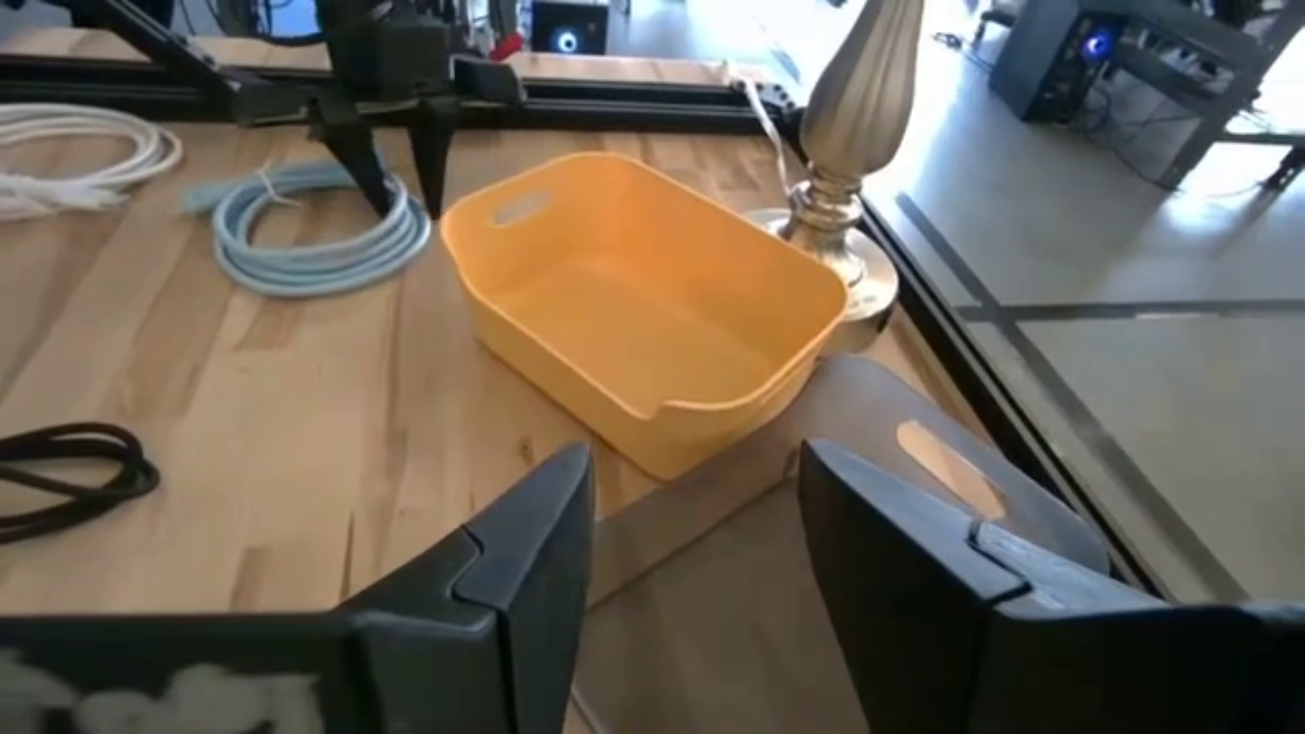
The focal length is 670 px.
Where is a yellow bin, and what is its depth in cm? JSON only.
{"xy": [643, 286], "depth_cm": 45.6}
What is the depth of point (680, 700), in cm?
27.1
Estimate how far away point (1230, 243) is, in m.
2.417
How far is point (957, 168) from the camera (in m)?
2.594
